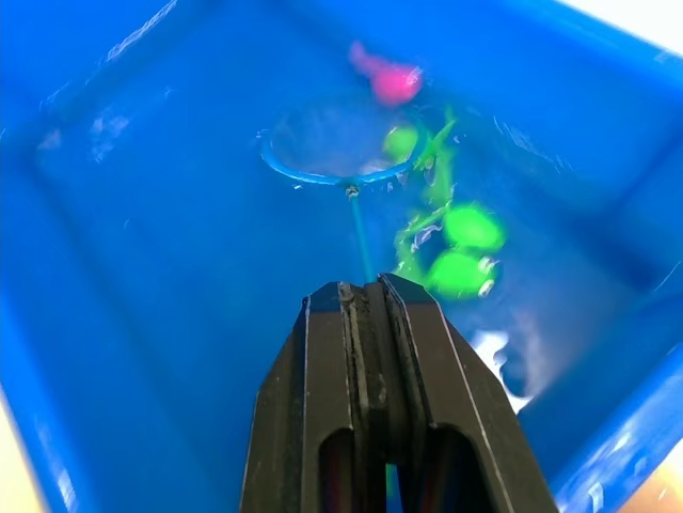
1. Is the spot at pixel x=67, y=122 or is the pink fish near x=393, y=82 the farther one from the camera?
That's the spot at pixel x=67, y=122.
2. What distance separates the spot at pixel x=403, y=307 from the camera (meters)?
0.072 m, roughly.
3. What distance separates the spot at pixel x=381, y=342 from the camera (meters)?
Looks like 0.070 m.
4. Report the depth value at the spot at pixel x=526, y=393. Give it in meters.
Maybe 0.130 m.
